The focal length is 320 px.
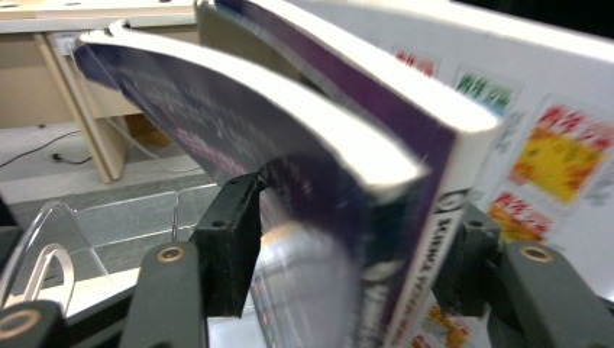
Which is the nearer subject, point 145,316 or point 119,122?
point 145,316

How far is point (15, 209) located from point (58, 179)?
216 millimetres

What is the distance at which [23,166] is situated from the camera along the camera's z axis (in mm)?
1589

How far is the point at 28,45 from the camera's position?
1.099m

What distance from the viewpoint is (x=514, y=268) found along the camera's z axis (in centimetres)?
6.2

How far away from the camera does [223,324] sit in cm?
29.4

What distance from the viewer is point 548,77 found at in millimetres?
102

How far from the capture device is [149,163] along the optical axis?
5.366 feet

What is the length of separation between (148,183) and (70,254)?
4.607ft

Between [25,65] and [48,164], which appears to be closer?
[25,65]

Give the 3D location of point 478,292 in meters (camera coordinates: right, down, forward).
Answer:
(0.042, 0.029, 0.077)

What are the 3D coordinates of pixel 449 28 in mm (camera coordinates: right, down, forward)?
(56, -57, 122)

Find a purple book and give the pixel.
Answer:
(341, 180)

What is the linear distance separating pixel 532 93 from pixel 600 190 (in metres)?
0.037

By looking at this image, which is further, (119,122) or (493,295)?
(119,122)

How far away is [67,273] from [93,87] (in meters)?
1.304

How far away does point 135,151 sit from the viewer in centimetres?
172.1

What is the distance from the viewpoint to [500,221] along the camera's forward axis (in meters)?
0.128
